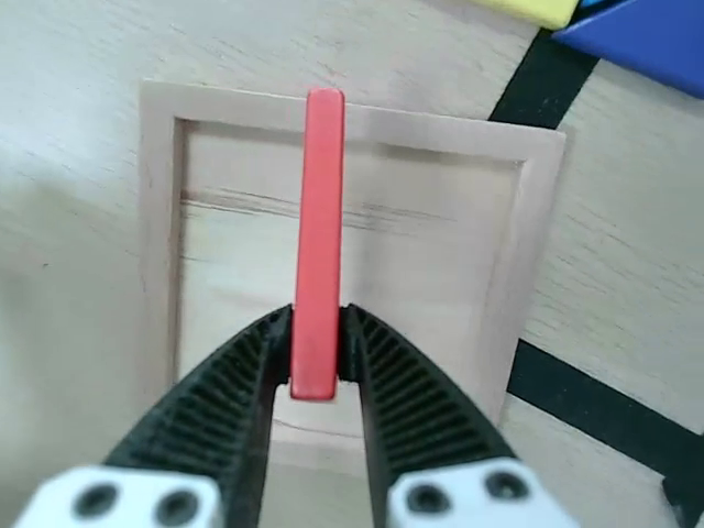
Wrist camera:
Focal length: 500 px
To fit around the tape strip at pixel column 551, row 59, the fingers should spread 1.8 cm.
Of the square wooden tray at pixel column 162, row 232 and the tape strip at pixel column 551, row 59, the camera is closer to the tape strip.
